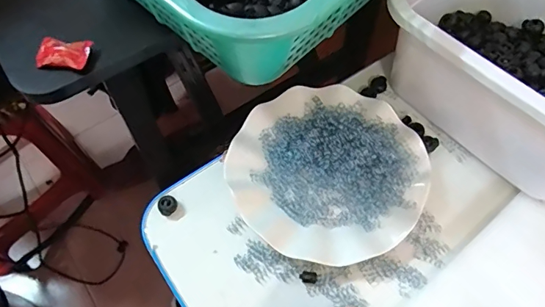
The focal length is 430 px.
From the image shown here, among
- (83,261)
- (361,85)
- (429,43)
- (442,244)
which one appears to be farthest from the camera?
(83,261)

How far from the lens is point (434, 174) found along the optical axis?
43.3cm

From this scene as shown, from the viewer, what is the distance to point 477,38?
480 mm

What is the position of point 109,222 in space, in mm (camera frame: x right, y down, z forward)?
(-397, 168, 1054)

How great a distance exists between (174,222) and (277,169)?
0.361 ft

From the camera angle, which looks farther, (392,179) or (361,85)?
(361,85)

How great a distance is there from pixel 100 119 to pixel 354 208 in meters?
1.029

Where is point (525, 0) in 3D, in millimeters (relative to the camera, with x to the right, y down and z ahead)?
(267, -162, 459)

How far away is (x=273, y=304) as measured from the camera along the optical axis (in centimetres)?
37.5

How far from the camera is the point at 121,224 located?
1.052 m

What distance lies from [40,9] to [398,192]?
1.230 ft

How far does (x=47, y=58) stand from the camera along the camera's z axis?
366 mm

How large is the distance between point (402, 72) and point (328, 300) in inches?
9.69

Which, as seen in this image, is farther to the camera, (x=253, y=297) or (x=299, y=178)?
(x=299, y=178)

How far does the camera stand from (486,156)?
425 mm

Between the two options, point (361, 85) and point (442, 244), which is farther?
point (361, 85)

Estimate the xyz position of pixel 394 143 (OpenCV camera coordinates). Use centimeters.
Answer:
(11.8, -1.0, 42.3)

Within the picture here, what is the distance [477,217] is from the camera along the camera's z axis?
412mm

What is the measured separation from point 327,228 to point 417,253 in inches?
3.32

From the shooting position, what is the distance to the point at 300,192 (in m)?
0.416

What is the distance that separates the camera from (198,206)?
0.418 metres

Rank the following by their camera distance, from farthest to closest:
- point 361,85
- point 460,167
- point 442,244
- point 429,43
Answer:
1. point 361,85
2. point 460,167
3. point 442,244
4. point 429,43
